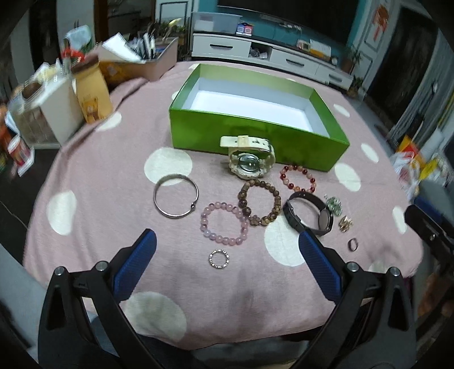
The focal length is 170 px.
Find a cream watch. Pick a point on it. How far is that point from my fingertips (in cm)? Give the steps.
Where the fingertips would meet: at (226, 225), depth ~ 13.1 cm
Cream watch: at (248, 165), depth ~ 24.1 cm
Ahead = object depth - fingertip depth = 24.1 - 13.1 = 11.0 cm
Right of the fingertips ~ 3.0 cm
Down from the fingertips ~ -5.4 cm
Distance = sqrt(ahead**2 + right**2 + down**2) = sqrt(11.0**2 + 3.0**2 + (-5.4)**2) = 12.6 cm
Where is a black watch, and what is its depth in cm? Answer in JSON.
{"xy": [325, 218], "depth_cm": 20.4}
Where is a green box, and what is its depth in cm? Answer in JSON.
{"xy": [235, 92], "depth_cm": 37.4}
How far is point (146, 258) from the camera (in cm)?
9.0
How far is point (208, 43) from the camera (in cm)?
138.1
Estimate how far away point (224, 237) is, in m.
0.19
